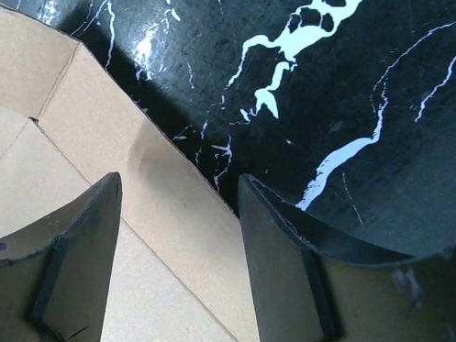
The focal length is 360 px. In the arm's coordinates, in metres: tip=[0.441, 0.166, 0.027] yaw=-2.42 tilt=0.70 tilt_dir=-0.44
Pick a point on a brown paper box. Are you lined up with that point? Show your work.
Brown paper box: at (2, 63)
Going straight down, the gripper lands at: (186, 172)
Error right in the picture ~ -0.079 m
Error up in the picture ~ 0.048 m
Picture right, in the arm's axes = (cos(yaw), sin(yaw)) = (cos(-2.42), sin(-2.42)) = (-0.751, -0.661)
Picture up, in the arm's axes = (-sin(yaw), cos(yaw)) = (0.661, -0.751)
Move = error right * picture right + error up * picture up = -0.079 * (-0.751, -0.661) + 0.048 * (0.661, -0.751) = (0.091, 0.016) m
New position = tip + move = (0.441, 0.166) + (0.091, 0.016) = (0.532, 0.182) m
Distance to move = sqrt(0.091**2 + 0.016**2) = 0.092 m
Lined up (within 0.02 m)? 0.092 >= 0.02, so no
